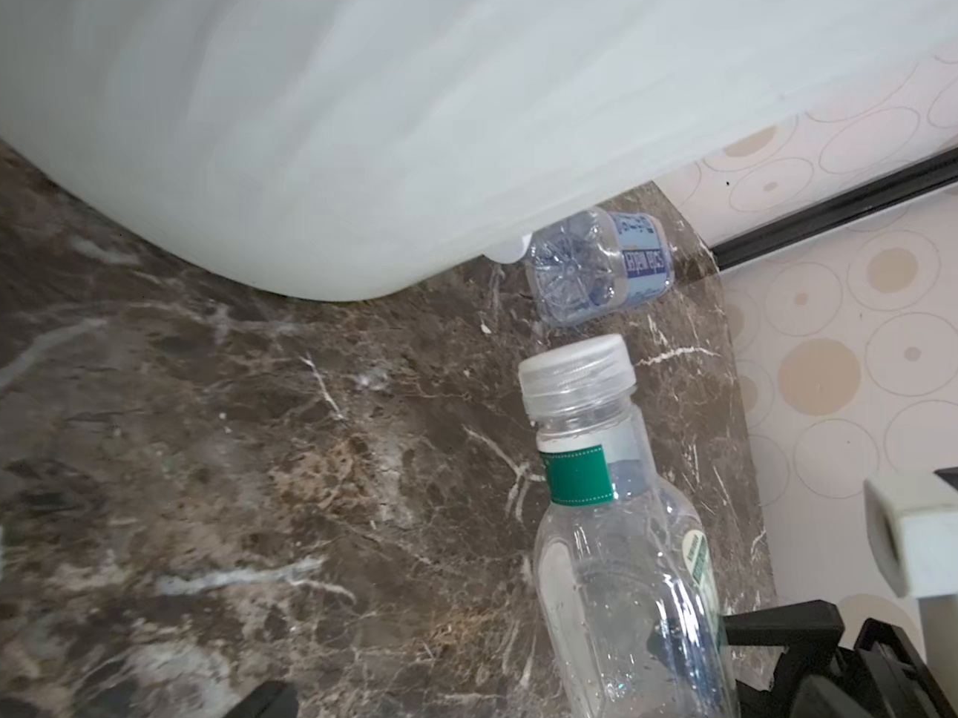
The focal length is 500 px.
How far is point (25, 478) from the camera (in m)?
0.12
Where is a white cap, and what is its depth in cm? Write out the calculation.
Location: (579, 374)
Edge pixels: (522, 393), (631, 359)
Size in pixels = √((631 − 522)² + (393 − 359)²) = 114 px
Actual size ≈ 3.8 cm
Distance = focal length × actual size ÷ size in pixels = 500 × 3.8 ÷ 114 = 16.7 cm
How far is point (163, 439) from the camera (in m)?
0.14
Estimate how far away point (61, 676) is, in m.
0.12
